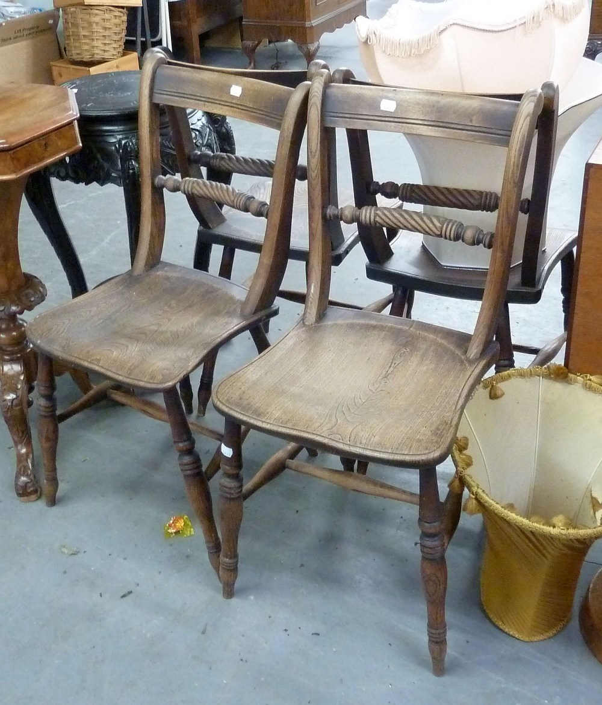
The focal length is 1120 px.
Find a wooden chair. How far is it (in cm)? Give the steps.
Position in the image: (378, 350)
Edges: (230, 595), (433, 96)
Size in the image = √((433 − 230)² + (595 − 96)²) = 539 px
Real size ≈ 93.2 cm
Depth = focal length × real size ÷ size in the image = 1120 × 93.2 ÷ 539 = 193.7 cm
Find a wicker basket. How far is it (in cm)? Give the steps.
Position in the image: (94, 32)
Edges: (65, 35), (124, 29)
Size in the image = √((124 − 65)² + (35 − 29)²) = 59 px
Real size ≈ 23.5 cm
Depth = focal length × real size ÷ size in the image = 1120 × 23.5 ÷ 59 = 446.1 cm
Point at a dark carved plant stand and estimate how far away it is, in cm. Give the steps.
Position in the image: (112, 158)
Edges: (46, 236), (194, 111)
Size in the image = √((194 − 46)² + (236 − 111)²) = 194 px
Real size ≈ 41.5 cm
Depth = focal length × real size ÷ size in the image = 1120 × 41.5 ÷ 194 = 239.6 cm
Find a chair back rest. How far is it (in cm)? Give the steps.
Position in the image: (427, 123)
Edges: (308, 123), (515, 218)
Size in the image = √((515 − 308)² + (218 − 123)²) = 228 px
Real size ≈ 39.3 cm
Depth = focal length × real size ÷ size in the image = 1120 × 39.3 ÷ 228 = 193.1 cm
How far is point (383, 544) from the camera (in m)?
2.219
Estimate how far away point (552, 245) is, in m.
2.218
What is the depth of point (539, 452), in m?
2.106
